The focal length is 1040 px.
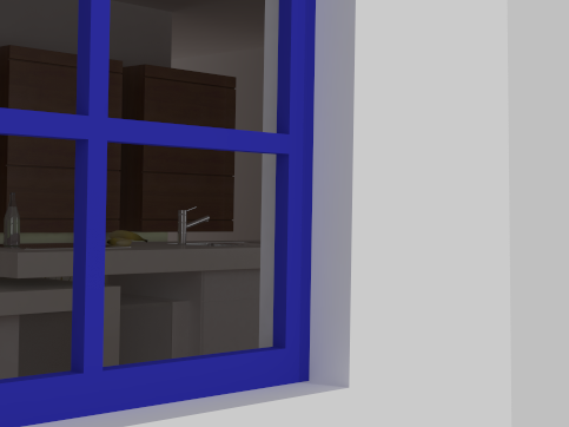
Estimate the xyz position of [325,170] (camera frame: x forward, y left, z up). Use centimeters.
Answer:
(167, -7, 7)

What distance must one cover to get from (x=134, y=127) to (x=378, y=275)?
0.49 meters

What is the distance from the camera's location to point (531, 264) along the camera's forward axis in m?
2.02

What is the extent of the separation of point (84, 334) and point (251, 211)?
853cm

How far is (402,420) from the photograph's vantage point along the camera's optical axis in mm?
1732

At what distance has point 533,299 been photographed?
6.66 ft

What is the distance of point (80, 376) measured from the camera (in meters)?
1.37

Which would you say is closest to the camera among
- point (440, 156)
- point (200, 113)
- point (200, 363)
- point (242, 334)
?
point (200, 363)

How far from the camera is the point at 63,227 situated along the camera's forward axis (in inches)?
275

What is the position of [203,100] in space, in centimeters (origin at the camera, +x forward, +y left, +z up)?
(786, 61, 85)

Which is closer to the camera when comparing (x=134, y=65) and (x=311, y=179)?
(x=311, y=179)

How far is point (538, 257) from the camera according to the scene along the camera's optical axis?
2.04m

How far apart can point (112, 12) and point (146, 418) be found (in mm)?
6647

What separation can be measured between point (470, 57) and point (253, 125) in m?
8.06

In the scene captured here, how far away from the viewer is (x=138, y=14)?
25.8 feet

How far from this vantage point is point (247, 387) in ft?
5.21

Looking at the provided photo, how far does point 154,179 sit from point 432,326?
19.3ft

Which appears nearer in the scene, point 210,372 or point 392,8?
point 210,372

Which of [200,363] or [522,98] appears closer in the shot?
[200,363]

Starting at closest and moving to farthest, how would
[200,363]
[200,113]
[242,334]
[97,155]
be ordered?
[97,155] → [200,363] → [242,334] → [200,113]

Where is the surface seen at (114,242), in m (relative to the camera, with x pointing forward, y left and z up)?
(4.95, 0.80, -0.14)

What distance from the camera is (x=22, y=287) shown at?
4.30m

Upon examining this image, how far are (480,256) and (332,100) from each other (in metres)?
0.44
